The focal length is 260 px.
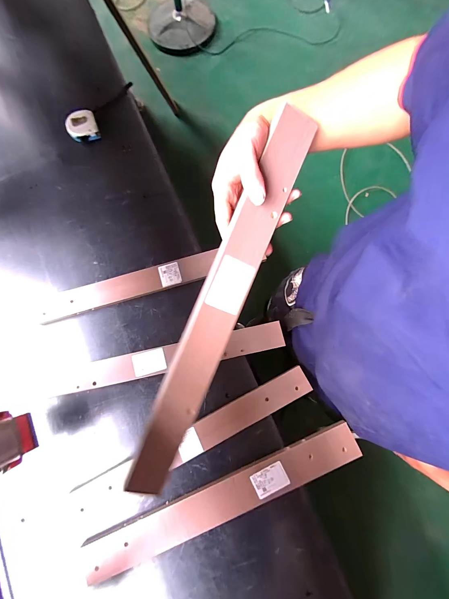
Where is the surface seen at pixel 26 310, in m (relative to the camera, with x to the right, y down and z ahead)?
(-0.420, 0.024, 0.557)

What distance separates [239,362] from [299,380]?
11.7 centimetres

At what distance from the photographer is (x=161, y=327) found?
1.754 ft

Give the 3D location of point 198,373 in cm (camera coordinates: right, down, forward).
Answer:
(-3.1, 9.0, 31.8)

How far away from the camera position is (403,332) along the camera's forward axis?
0.23 metres

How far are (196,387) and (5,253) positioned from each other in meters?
0.56

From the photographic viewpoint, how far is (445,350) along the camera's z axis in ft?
0.65

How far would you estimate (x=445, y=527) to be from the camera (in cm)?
115.3

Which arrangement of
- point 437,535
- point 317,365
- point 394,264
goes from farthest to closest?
point 437,535 → point 317,365 → point 394,264

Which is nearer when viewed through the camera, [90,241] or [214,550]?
[214,550]

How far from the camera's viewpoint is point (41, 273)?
56.2 cm

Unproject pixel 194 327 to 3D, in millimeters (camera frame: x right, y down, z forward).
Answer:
(-35, 32, 307)

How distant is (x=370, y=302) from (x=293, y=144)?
19.5 centimetres

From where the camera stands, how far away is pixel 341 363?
12.70 inches

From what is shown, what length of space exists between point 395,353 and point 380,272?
7.8cm

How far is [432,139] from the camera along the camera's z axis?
0.22m

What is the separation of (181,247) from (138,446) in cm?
39.2

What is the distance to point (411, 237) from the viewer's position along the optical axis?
216mm

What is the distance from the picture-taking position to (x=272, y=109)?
0.31 m

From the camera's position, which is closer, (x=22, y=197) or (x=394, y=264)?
(x=394, y=264)

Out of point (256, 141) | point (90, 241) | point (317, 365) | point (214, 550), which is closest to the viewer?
point (256, 141)

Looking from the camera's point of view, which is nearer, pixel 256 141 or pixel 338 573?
pixel 256 141

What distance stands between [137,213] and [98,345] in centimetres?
29.5
